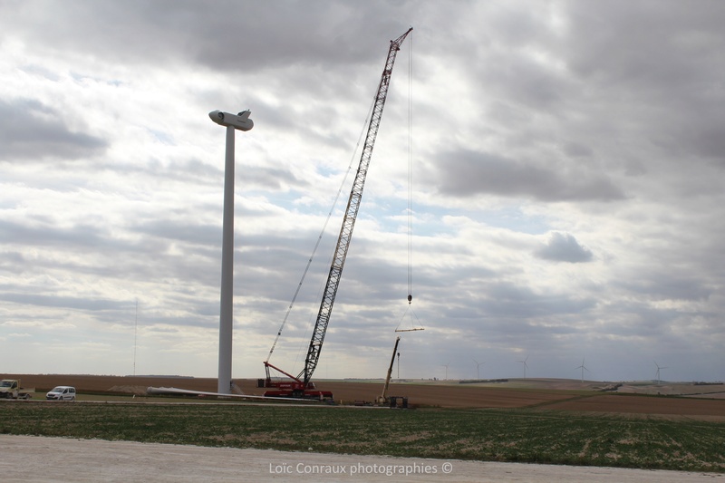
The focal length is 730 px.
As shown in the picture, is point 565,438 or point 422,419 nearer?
point 565,438

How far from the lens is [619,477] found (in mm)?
29859

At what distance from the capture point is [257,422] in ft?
175

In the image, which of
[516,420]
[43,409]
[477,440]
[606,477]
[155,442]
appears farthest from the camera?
[516,420]

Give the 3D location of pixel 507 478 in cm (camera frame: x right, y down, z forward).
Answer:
(550, 900, 2783)

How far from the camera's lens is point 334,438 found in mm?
42438

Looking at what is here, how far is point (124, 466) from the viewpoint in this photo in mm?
26906

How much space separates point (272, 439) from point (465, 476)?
15638 millimetres

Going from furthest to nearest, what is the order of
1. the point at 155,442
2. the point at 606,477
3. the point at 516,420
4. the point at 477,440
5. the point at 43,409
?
the point at 516,420 > the point at 43,409 > the point at 477,440 > the point at 155,442 > the point at 606,477

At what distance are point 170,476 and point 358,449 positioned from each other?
1314cm

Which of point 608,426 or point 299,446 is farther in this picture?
point 608,426

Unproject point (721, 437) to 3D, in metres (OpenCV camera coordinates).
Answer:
(29.44, 16.04, 59.91)

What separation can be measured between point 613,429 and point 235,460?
46.0 meters

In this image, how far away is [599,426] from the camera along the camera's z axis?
69.6m

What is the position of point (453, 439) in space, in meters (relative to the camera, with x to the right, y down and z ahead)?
(5.53, 12.06, 44.44)

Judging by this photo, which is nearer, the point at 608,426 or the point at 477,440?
the point at 477,440

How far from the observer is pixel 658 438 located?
54.8 m

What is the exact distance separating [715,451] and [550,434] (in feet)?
39.9

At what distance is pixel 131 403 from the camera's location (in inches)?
3110

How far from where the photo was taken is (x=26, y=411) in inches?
2242

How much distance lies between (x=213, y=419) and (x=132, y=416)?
19.6 feet

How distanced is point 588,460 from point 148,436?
74.4 ft

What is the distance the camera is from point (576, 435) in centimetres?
5403
